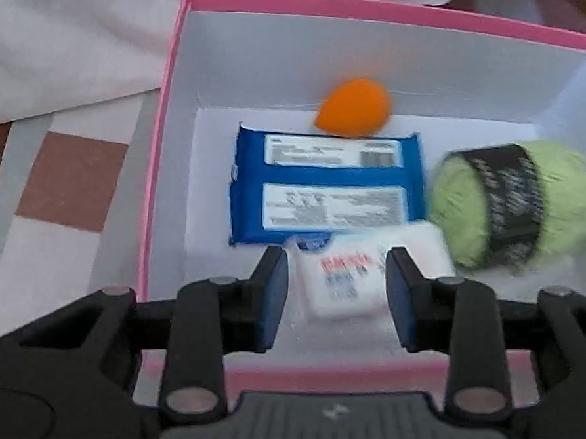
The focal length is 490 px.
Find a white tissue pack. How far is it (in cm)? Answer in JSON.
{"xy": [361, 270], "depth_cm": 23.8}
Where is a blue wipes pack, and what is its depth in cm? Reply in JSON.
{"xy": [325, 188], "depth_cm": 30.2}
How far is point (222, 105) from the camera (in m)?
0.335
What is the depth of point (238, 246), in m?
0.284
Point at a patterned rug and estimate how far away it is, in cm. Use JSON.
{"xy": [52, 213], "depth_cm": 27.4}
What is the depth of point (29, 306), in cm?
23.7
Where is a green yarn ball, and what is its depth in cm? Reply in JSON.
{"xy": [518, 204], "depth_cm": 26.0}
